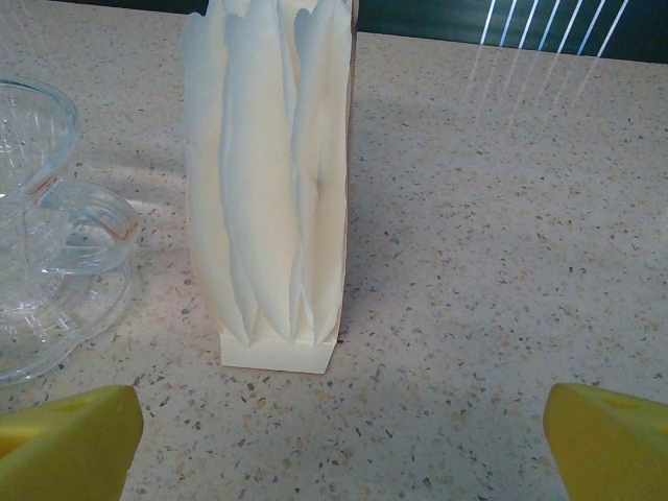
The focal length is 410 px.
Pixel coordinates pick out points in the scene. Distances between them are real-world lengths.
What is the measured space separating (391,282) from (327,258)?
0.062m

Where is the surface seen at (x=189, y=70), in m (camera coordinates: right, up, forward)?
(-0.050, 0.063, 0.138)

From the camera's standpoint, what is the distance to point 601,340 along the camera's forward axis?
19.0 cm

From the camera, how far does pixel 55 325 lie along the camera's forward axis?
0.186 m

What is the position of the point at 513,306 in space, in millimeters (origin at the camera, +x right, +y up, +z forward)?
(88, -25, 201)

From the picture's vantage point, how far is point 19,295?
0.641ft

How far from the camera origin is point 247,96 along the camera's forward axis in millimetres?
138

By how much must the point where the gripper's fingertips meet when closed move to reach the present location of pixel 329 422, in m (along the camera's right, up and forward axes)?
(-0.004, -0.032, 0.069)

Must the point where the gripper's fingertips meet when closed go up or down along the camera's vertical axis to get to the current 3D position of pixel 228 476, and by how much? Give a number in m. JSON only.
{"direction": "down", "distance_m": 0.047}

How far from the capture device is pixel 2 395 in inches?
6.51

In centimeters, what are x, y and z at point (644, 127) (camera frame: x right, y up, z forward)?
(23.8, 9.8, 31.1)

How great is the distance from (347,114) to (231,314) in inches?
3.55

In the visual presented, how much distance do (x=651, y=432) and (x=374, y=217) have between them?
181 millimetres

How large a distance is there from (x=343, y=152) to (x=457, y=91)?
0.767ft

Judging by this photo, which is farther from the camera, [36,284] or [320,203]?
[36,284]

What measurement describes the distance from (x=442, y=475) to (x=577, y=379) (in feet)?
0.250

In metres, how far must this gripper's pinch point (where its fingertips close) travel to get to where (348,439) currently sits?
0.075

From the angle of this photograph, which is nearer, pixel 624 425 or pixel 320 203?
pixel 624 425

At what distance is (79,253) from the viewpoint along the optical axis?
213 mm

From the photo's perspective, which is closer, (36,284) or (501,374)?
(501,374)

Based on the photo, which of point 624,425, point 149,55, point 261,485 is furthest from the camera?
point 149,55

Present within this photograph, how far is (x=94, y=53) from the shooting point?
36.2 cm

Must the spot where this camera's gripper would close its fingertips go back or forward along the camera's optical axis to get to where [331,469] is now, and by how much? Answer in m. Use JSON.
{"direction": "forward", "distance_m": 0.058}

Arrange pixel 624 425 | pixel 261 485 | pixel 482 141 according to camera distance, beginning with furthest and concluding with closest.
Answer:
1. pixel 482 141
2. pixel 261 485
3. pixel 624 425

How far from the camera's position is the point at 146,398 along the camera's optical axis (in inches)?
6.55

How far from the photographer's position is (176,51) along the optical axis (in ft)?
1.213

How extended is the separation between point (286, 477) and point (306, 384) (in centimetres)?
3.6
